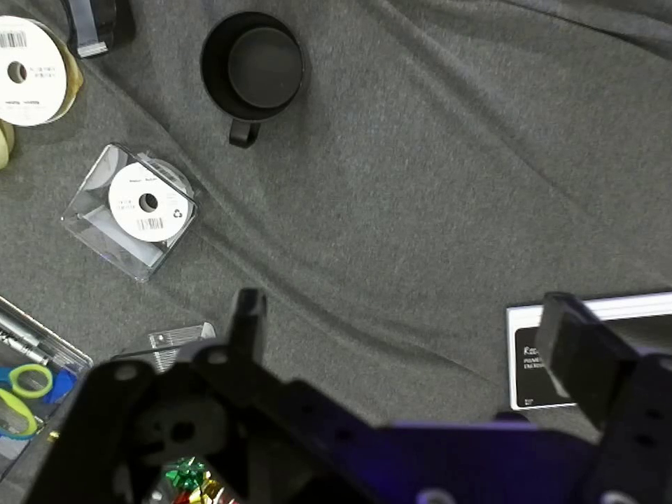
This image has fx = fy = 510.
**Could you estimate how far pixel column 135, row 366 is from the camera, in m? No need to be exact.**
The distance between the lens and pixel column 135, row 366 is 0.11 m.

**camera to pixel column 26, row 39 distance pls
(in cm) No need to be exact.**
From where the picture was taken, pixel column 26, row 39 is about 48 cm away.

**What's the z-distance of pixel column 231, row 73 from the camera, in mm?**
Measured from the camera, pixel column 231, row 73 is 465 mm away.

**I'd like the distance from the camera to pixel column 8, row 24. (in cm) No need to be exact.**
The distance from the camera to pixel column 8, row 24 is 47 cm.

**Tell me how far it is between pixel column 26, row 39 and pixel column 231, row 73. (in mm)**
As the crow flies, pixel column 26, row 39 to pixel column 231, row 73 is 203 mm.

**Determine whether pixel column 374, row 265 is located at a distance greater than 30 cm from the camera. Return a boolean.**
true

